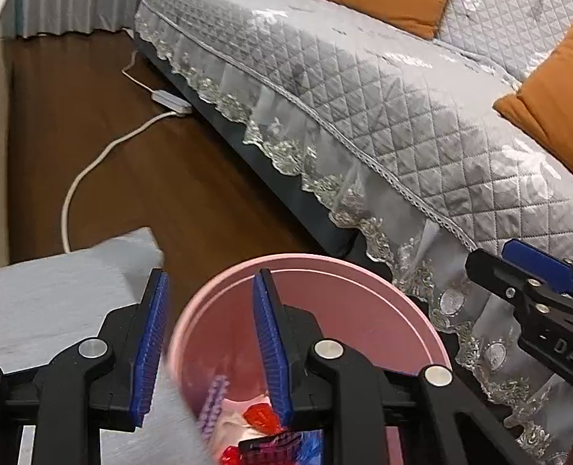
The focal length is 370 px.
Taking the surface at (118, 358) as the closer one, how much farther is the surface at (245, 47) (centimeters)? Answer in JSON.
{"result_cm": 66.2}
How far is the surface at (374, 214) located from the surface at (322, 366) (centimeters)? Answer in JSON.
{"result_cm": 52.8}
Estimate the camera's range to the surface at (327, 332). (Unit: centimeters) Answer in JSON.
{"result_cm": 41.4}
